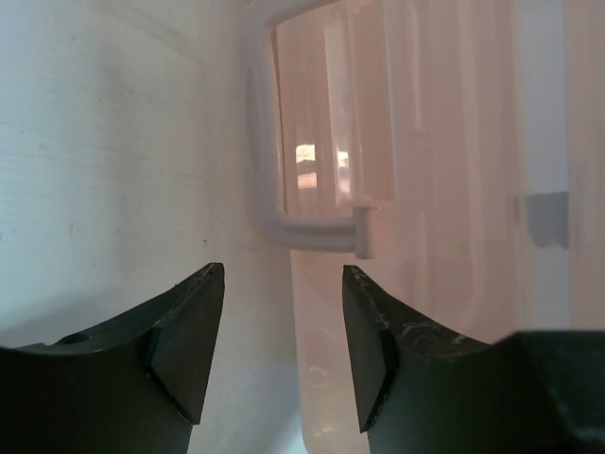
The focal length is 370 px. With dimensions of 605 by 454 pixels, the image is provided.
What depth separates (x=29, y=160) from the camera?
14.8cm

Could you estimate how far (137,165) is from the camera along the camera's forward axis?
7.70 inches

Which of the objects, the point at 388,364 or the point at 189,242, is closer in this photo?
the point at 388,364

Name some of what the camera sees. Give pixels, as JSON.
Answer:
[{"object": "pale lid handle", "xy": [293, 227]}]

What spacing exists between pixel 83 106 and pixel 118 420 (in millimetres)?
152

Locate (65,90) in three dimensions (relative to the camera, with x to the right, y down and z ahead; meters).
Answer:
(-0.101, -0.062, 0.162)

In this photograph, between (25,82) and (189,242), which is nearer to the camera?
(25,82)

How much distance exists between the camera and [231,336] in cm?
26.6

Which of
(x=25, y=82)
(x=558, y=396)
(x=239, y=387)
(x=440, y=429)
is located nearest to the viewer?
(x=558, y=396)

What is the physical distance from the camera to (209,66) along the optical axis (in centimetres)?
24.8

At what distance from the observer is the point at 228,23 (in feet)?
0.88

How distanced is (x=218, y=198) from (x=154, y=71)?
0.09 metres

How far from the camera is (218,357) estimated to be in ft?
0.83

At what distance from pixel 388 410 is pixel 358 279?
52 millimetres

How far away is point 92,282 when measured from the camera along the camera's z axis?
17.1 centimetres

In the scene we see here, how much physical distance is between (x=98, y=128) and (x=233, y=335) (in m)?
0.16

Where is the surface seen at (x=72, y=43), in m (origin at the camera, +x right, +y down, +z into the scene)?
(-0.100, -0.084, 0.165)

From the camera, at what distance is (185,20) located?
22.9 cm
